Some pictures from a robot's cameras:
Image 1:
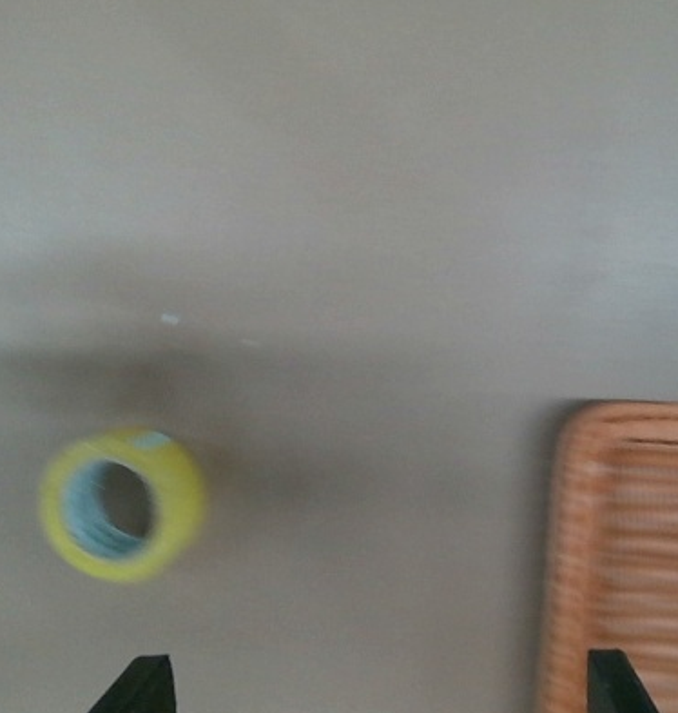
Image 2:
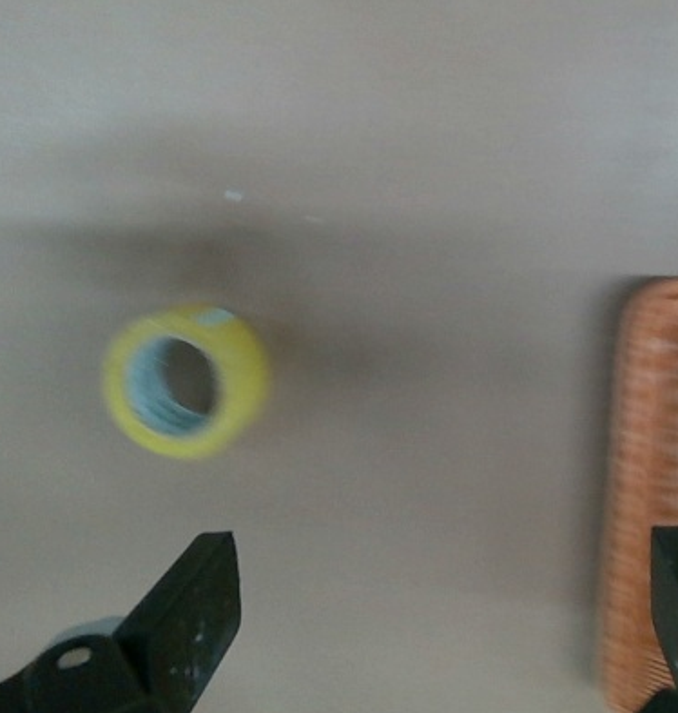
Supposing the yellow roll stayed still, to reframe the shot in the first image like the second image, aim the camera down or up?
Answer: down
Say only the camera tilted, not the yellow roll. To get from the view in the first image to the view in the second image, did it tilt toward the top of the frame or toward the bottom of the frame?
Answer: toward the bottom of the frame
